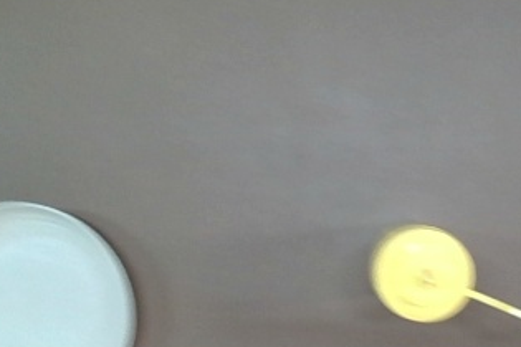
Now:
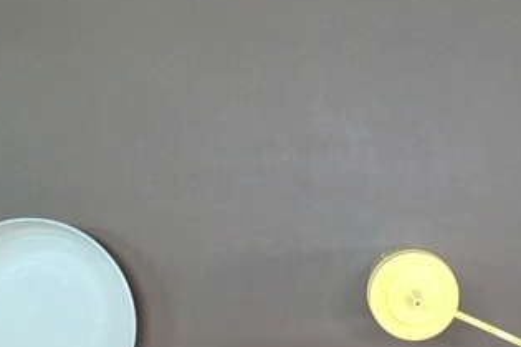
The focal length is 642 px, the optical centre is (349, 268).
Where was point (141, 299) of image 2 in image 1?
[137, 285]
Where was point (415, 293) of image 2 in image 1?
[426, 272]
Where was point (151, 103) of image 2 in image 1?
[138, 77]
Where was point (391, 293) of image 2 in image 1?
[399, 273]
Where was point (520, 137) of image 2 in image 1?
out of view
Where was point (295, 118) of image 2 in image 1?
[290, 89]
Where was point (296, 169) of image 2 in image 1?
[294, 143]
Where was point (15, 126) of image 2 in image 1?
out of view
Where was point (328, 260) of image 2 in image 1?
[329, 238]
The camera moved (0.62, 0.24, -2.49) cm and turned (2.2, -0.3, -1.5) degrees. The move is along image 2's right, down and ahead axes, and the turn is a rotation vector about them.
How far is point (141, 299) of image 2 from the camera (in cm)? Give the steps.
Match in image 1: (137, 285)
Lens distortion: small
Corrected for the turn = (137, 285) rotated by (-2.2, 0.3, 1.5) degrees = (140, 304)
Shift in y = 304 - 299 = 5 px, too small to triangulate
Depth by eye ~ 61.4 cm
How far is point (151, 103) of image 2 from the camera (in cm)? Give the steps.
Match in image 1: (138, 77)
Lens distortion: small
Corrected for the turn = (138, 77) rotated by (-2.2, 0.3, 1.5) degrees = (149, 99)
Shift in y = 99 - 103 = -4 px, too small to triangulate
Depth by eye ~ 60.6 cm
